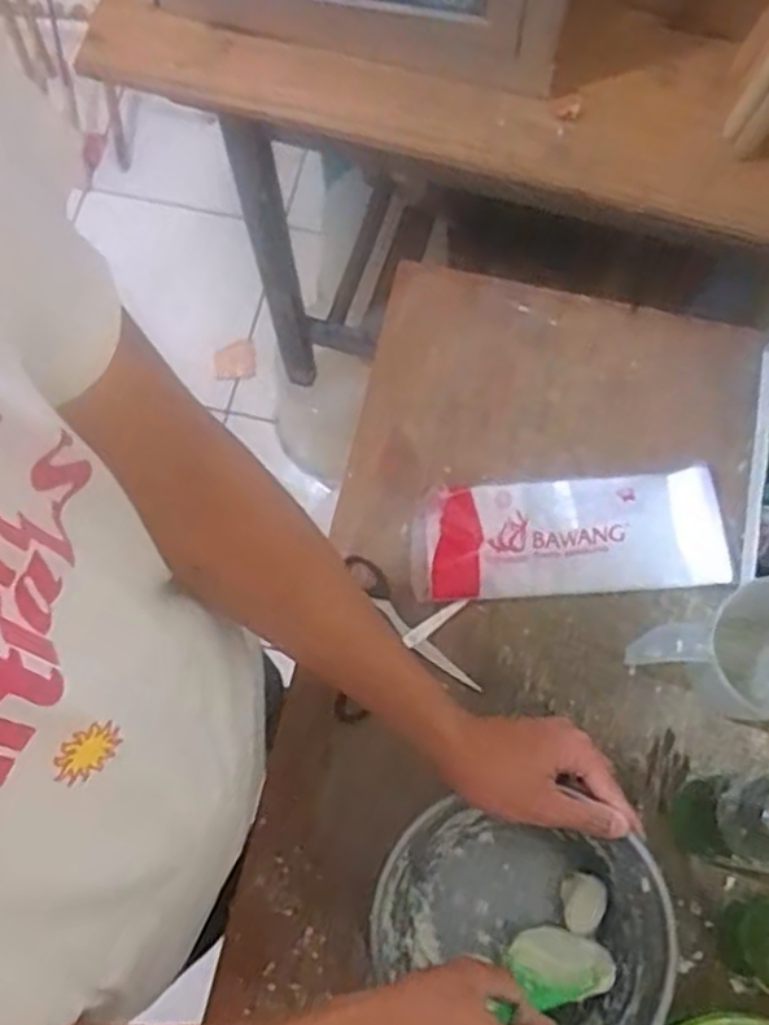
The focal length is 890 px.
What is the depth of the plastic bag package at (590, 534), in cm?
74.1
